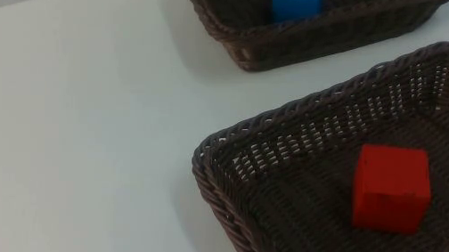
Hey, how wide's the red plain-faced cube @ x=391, y=188?
About 0.057 meters
